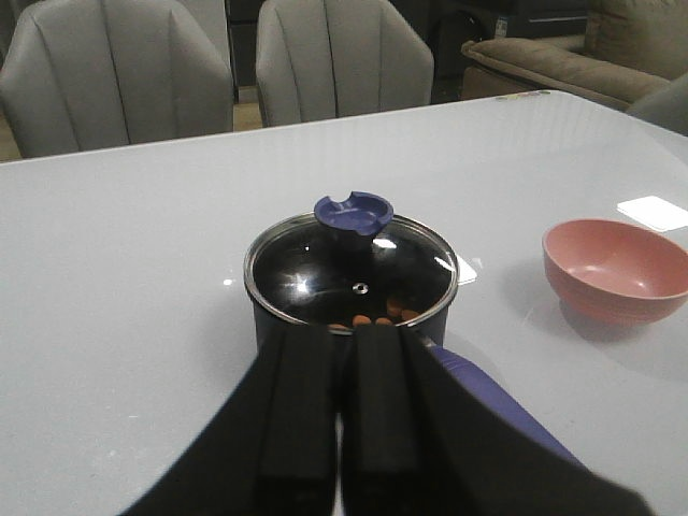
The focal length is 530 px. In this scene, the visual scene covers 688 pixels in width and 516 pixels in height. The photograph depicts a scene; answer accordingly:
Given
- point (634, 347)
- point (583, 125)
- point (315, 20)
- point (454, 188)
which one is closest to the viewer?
point (634, 347)

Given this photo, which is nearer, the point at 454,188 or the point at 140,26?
the point at 454,188

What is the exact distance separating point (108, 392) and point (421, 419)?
0.404m

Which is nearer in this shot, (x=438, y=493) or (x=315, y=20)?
(x=438, y=493)

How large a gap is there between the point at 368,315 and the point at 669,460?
23.5 centimetres

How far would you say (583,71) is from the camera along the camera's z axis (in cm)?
149.3

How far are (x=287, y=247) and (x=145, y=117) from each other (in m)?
0.956

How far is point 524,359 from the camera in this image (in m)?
0.453

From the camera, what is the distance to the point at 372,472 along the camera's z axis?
7.6cm

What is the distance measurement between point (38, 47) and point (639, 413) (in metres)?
1.218

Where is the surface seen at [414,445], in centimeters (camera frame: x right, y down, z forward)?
(1.1, 3.2, 8.1)

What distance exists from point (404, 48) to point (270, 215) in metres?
0.845

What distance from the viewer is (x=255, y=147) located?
847 millimetres

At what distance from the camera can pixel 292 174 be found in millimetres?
766

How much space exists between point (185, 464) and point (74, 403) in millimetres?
405

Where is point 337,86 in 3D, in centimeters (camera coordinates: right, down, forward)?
(-2.1, -38.8, 138.7)

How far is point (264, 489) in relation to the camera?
2.76 inches

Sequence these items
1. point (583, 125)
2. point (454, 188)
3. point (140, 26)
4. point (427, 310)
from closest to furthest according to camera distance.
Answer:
point (427, 310) → point (454, 188) → point (583, 125) → point (140, 26)

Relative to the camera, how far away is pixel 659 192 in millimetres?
731

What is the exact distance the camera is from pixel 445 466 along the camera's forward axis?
0.227 ft

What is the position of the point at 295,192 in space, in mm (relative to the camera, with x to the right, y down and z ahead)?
(-68, -56, 718)

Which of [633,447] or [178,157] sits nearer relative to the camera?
[633,447]

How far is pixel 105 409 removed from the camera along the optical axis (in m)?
0.408
